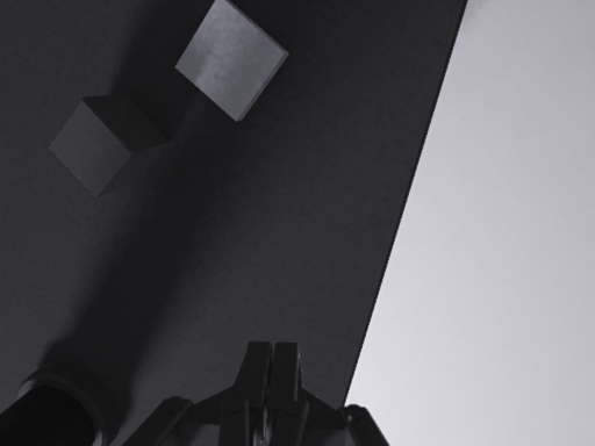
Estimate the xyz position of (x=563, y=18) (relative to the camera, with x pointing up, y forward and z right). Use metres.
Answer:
(0.438, 0.986, 0.567)

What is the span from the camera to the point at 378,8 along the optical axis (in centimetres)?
24.2

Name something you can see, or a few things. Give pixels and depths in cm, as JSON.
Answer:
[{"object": "tile", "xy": [231, 58], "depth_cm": 26.2}]

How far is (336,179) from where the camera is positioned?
27.6cm

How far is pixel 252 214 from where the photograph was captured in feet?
0.980

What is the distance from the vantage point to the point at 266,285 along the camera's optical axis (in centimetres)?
31.2

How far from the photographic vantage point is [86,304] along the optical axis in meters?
0.362

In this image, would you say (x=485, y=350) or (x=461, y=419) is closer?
(x=485, y=350)

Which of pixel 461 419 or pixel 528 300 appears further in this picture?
pixel 461 419

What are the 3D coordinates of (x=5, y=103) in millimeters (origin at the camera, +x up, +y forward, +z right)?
(84, 325, -206)

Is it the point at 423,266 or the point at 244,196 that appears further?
the point at 423,266

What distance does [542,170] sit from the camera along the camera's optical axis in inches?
42.79

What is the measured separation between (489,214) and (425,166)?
19.7 centimetres

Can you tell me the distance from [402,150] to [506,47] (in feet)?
3.081

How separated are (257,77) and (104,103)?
0.092 m

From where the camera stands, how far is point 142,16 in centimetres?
27.8

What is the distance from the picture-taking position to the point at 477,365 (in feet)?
4.207

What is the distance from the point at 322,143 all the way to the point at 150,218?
0.441 feet
